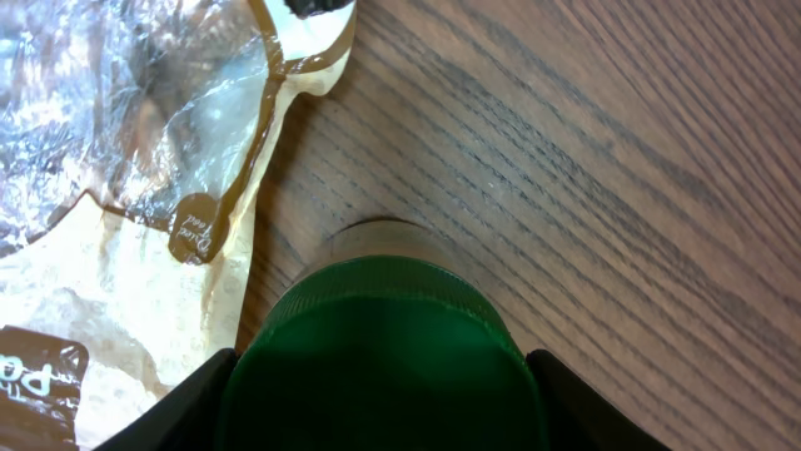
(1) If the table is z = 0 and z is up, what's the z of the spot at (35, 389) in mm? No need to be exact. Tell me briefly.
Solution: It's 31 mm up.
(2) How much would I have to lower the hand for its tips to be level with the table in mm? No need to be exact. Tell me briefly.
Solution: The tips are 67 mm up.
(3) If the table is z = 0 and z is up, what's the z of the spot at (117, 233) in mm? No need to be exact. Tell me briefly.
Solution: It's 27 mm up.
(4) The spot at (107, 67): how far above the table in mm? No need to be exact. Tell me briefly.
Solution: Its height is 32 mm.
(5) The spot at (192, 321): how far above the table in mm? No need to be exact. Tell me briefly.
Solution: It's 25 mm up.
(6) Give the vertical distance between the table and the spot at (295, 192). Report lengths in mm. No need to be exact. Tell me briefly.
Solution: Its height is 0 mm.
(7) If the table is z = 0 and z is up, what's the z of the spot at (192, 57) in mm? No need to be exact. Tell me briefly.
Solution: It's 29 mm up.
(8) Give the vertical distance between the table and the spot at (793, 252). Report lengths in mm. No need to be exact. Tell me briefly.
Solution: It's 0 mm up.
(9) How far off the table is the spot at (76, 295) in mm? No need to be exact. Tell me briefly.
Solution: Its height is 28 mm.
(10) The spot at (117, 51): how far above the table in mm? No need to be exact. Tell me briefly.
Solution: Its height is 33 mm.
